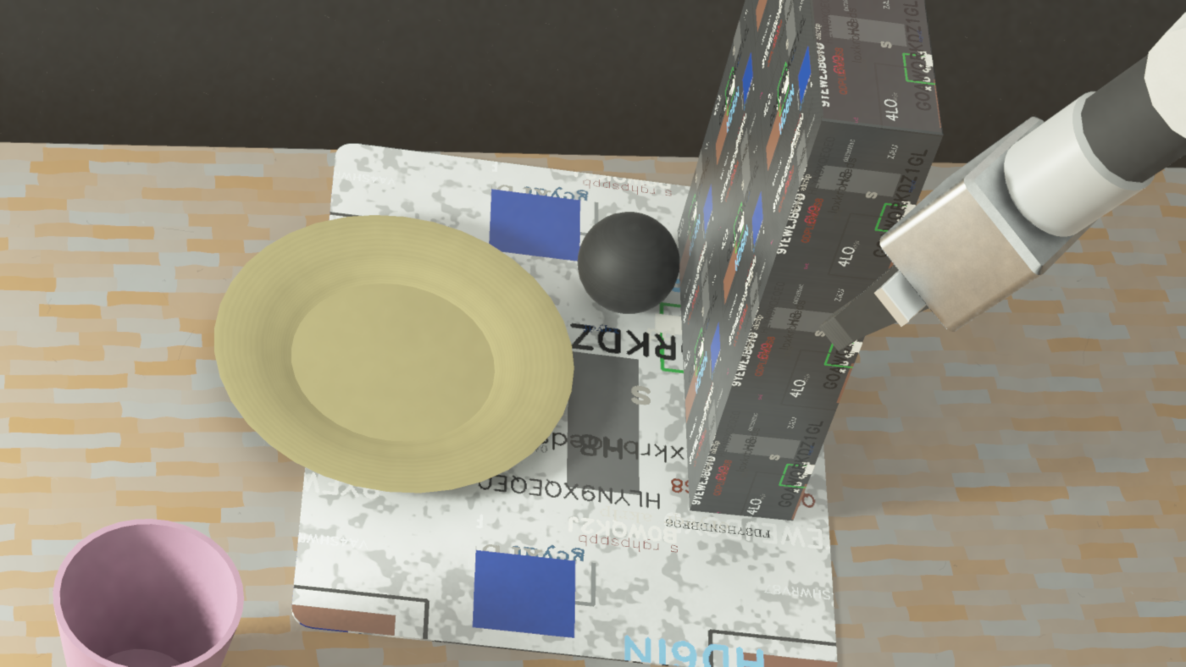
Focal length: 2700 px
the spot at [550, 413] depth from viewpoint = 1.4 m.
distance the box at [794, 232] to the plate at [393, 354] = 0.3 m.
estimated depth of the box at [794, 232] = 1.3 m.
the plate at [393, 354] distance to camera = 1.5 m.
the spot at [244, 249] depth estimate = 1.5 m.
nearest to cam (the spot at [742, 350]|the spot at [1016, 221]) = The spot at [1016, 221].
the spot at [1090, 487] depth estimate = 1.5 m.
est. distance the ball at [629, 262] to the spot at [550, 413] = 0.1 m.
